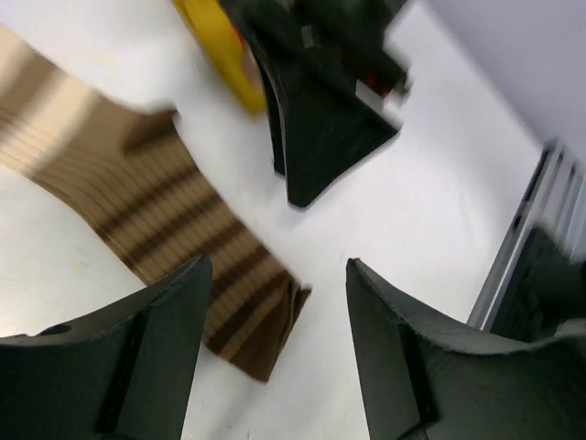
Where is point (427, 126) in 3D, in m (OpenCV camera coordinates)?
(0.158, -0.111, 0.417)

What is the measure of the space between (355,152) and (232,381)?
0.163 metres

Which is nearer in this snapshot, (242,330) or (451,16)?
(242,330)

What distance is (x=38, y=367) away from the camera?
0.050 metres

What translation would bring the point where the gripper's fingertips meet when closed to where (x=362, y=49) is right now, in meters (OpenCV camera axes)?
(0.038, -0.097, 0.014)

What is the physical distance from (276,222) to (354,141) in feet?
0.360

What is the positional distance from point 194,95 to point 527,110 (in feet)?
1.689

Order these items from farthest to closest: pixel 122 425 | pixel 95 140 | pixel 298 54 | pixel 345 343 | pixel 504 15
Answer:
pixel 504 15 → pixel 345 343 → pixel 95 140 → pixel 298 54 → pixel 122 425

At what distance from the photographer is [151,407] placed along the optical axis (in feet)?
0.291

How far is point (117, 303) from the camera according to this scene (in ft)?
0.308

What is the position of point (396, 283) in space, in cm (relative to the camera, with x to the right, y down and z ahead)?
(9.4, 5.5, 32.0)

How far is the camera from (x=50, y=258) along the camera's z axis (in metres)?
0.207

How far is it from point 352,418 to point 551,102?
0.532m

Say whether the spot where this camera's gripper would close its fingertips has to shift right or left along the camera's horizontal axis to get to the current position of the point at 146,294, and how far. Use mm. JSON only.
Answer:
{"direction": "left", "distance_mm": 35}

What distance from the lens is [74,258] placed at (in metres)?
0.212

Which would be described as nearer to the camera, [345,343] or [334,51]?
[334,51]

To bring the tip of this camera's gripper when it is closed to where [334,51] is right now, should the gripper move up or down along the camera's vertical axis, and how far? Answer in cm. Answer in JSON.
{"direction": "up", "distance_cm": 9.4}

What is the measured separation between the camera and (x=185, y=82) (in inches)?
11.24

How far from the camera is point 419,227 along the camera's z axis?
1.166 feet

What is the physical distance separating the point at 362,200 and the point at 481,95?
306 millimetres

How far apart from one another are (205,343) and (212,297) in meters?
0.029

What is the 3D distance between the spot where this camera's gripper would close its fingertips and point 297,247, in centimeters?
13.6

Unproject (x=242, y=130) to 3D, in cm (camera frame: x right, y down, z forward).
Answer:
(-4.1, -7.6, 29.6)

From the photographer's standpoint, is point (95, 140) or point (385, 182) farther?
point (385, 182)

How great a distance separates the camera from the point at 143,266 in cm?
22.3

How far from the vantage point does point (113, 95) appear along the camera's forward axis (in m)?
0.255

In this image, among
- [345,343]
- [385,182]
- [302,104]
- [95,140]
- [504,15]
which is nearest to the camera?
[302,104]
